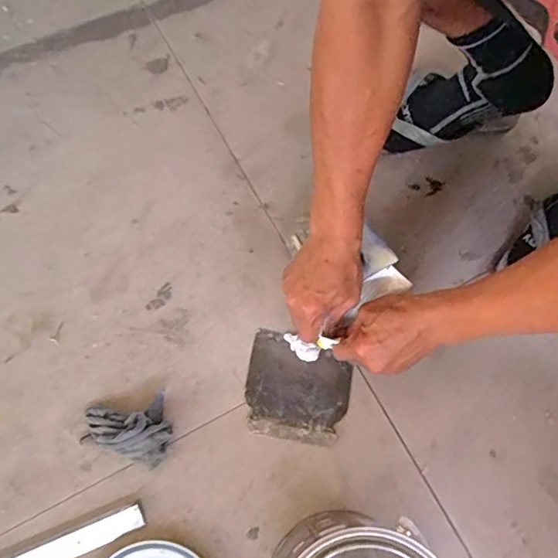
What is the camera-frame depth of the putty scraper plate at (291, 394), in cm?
55.7
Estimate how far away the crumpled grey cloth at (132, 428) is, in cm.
53.8
